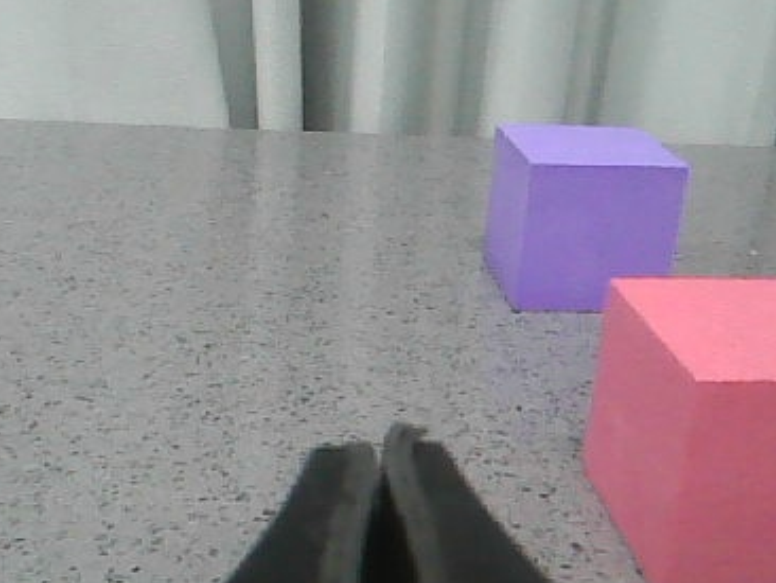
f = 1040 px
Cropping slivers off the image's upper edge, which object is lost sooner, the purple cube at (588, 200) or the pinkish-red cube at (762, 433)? The purple cube
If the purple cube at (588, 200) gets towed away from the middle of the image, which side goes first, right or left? Right
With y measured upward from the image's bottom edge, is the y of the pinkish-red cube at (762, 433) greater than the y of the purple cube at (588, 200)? No
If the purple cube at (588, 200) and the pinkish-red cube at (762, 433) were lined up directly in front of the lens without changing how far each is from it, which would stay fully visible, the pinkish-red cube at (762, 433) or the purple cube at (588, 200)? The pinkish-red cube
